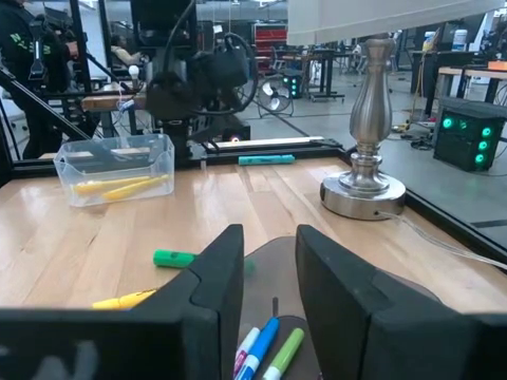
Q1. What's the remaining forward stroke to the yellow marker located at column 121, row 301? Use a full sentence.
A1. Looking down the gripper's axis, the fingertips are behind the yellow marker located at column 121, row 301 by 18.3 centimeters.

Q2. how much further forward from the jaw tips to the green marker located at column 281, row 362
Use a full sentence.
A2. The along-axis distance from the fingertips to the green marker located at column 281, row 362 works out to 11.2 centimeters.

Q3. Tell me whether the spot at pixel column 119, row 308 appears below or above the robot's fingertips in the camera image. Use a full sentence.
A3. In the camera image, the spot at pixel column 119, row 308 is below the robot's fingertips.

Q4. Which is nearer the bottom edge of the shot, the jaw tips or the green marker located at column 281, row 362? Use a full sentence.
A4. The green marker located at column 281, row 362 is closer to the bottom edge than the jaw tips.

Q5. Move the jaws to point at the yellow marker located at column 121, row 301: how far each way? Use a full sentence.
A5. The horizontal and vertical correction to target the yellow marker located at column 121, row 301 is 12.2 centimeters to the left and 16.5 centimeters down.

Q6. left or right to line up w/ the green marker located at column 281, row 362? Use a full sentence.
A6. Measured against the claw, the green marker located at column 281, row 362 lies right.

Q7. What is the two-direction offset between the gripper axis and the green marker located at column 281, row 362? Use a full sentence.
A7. The in-plane displacement from the gripper axis to the green marker located at column 281, row 362 amounts to 2.7 centimeters to the right and 16.7 centimeters down.

